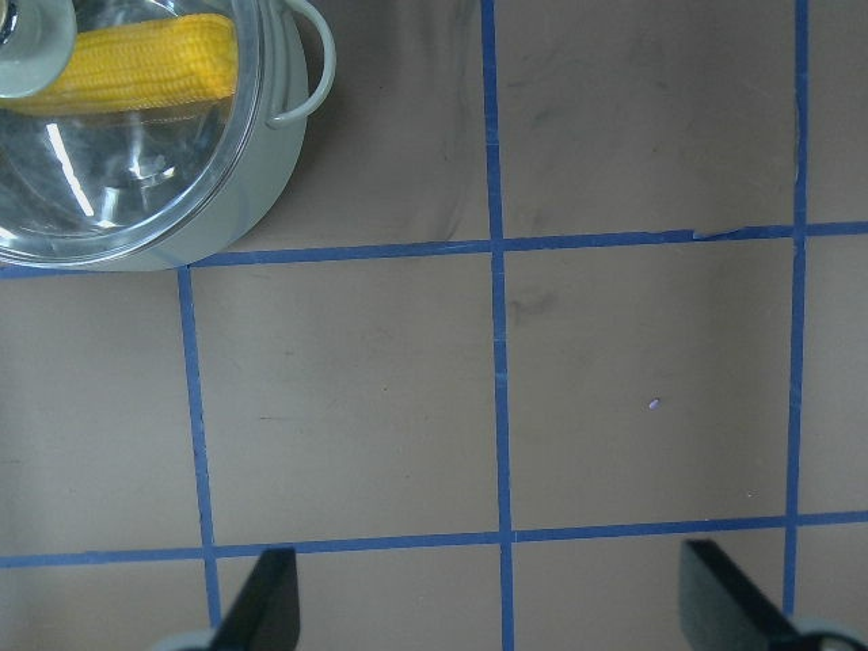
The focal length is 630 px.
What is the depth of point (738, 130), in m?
0.476
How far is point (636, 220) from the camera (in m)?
0.484
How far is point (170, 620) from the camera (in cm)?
52.2
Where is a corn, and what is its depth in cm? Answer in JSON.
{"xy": [137, 61], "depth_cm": 38.4}
